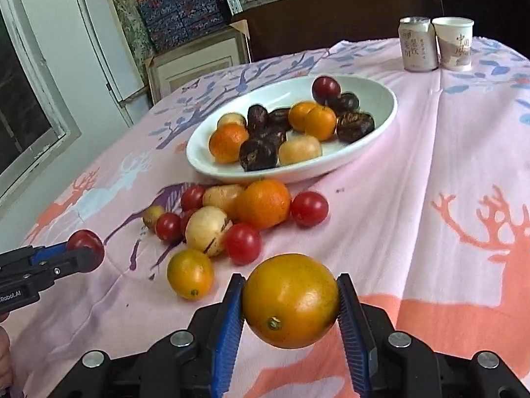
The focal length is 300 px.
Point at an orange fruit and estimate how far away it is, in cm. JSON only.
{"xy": [290, 301], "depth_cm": 10.1}
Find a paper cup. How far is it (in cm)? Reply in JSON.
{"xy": [454, 42], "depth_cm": 38.3}
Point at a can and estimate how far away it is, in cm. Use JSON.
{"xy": [417, 44], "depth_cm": 41.6}
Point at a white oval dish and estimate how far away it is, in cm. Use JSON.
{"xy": [369, 137], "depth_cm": 26.2}
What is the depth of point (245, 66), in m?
0.732
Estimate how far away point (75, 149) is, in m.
1.176
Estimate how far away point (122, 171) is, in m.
0.449
